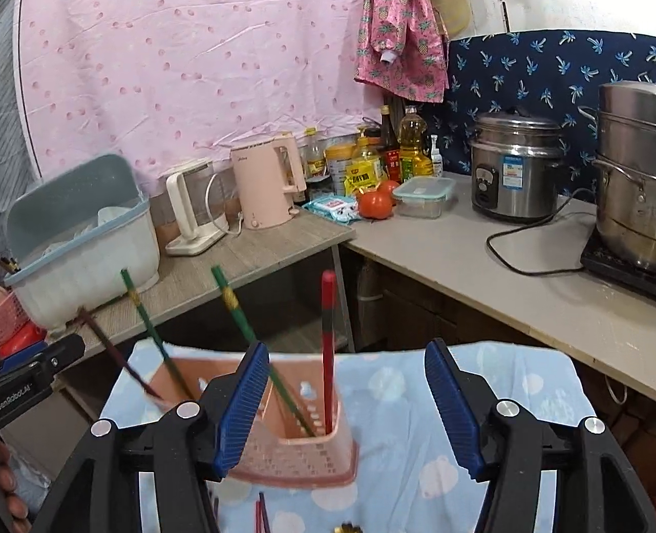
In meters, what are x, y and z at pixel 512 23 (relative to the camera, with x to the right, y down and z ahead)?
(0.596, -0.818, 0.687)

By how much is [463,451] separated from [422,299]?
2.474 feet

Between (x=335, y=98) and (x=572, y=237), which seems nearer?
(x=572, y=237)

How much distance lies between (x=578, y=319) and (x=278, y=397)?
447 millimetres

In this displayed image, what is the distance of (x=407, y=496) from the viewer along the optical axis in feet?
0.834

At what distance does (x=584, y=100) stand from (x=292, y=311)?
1144 mm

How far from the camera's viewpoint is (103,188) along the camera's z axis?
0.651 meters

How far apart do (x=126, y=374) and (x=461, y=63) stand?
1.254 metres

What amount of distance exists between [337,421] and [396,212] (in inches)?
27.08

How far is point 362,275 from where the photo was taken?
0.915m

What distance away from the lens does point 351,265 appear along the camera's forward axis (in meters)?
0.891

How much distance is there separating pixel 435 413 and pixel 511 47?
0.993m

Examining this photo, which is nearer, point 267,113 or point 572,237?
point 572,237

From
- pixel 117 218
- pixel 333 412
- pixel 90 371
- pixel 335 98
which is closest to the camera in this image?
pixel 333 412

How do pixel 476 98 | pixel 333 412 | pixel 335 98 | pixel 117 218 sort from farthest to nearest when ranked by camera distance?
pixel 335 98 > pixel 476 98 > pixel 117 218 > pixel 333 412

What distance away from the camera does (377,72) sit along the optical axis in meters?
0.910

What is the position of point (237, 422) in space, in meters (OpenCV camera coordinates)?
(-0.026, 0.043, 0.079)

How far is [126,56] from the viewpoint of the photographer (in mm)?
586

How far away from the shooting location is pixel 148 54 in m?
0.626

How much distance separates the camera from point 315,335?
95.8cm

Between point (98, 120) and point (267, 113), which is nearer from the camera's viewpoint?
point (98, 120)

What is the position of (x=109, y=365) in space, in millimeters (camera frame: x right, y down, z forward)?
(-515, 227, 590)

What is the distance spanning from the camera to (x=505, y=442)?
0.193ft
